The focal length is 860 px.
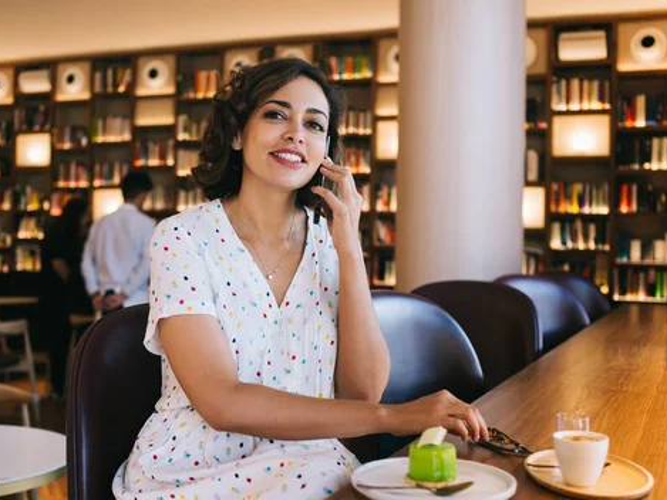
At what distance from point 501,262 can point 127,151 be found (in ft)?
20.4

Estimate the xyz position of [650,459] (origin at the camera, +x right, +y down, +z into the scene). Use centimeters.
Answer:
(47, 31, 128)

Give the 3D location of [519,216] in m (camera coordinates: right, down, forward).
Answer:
(0.92, -0.17, 4.25)

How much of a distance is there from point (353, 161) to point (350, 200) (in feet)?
21.5

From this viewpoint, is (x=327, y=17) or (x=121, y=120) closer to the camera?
(x=327, y=17)

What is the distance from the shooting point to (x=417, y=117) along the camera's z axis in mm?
4057

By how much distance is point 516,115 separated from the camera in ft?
13.7

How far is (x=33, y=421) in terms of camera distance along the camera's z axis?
5239 mm

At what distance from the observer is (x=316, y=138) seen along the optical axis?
5.70 feet

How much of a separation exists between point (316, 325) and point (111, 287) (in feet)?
13.5

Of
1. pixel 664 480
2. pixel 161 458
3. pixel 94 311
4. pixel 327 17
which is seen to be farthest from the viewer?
pixel 327 17

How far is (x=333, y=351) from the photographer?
1.71 meters

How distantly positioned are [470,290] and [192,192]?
257 inches

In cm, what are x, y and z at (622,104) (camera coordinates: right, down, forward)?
(246, -124, 734)

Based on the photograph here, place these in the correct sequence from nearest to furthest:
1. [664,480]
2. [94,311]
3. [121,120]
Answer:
[664,480], [94,311], [121,120]

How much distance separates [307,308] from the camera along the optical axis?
66.6 inches

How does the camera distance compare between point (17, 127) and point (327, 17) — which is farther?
point (17, 127)

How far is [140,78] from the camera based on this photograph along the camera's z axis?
9.09m

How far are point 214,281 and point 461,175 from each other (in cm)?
259

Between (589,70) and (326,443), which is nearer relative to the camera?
(326,443)

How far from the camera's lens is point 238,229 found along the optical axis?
1.73 m

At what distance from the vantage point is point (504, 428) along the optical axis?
4.87 feet

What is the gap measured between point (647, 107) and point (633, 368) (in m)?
5.52
